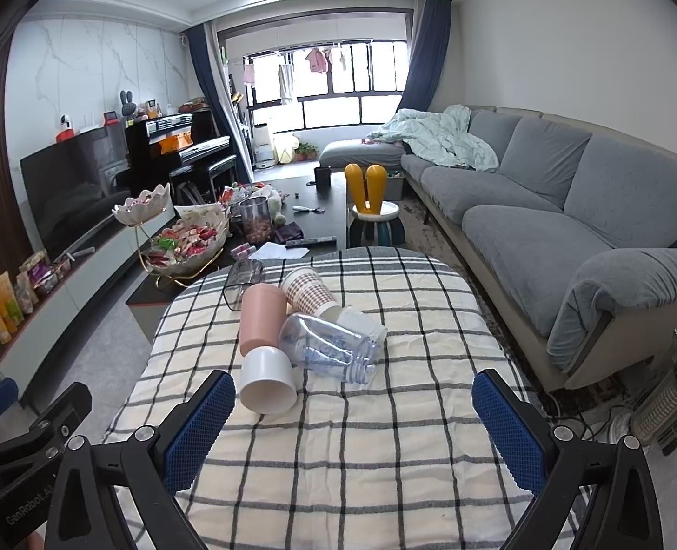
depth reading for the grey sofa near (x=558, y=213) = 1045 millimetres
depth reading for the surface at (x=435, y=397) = 318 millimetres
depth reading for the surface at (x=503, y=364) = 342 millimetres
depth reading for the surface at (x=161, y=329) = 468 millimetres
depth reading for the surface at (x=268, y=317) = 393 millimetres
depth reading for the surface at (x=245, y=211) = 892 millimetres
